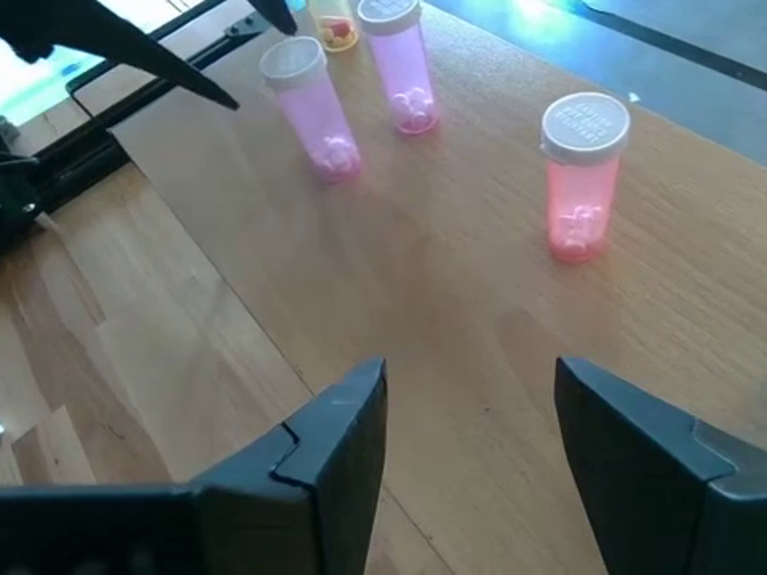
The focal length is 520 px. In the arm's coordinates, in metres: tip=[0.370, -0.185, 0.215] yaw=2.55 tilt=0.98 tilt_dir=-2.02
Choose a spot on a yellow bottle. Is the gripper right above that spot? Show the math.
Yellow bottle: at (334, 24)
Spot straight below the gripper: (510, 471)
Gap right in the image ~ -0.078 m
Gap up in the image ~ 0.251 m
Image right, in the arm's axes = (cos(yaw), sin(yaw)) = (cos(2.55), sin(2.55)) = (-0.830, 0.558)
Image up, in the arm's axes = (-sin(yaw), cos(yaw)) = (-0.558, -0.830)
Move = gap right * image right + gap up * image up = -0.078 * (-0.830, 0.558) + 0.251 * (-0.558, -0.830) = (-0.075, -0.252) m
Target = tip + move = (0.370, -0.185) + (-0.075, -0.252) = (0.295, -0.437) m
Length of the move = sqrt((-0.075)**2 + (-0.252)**2) = 0.263 m
Lined up (within 0.02 m)? 0.263 >= 0.02, so no
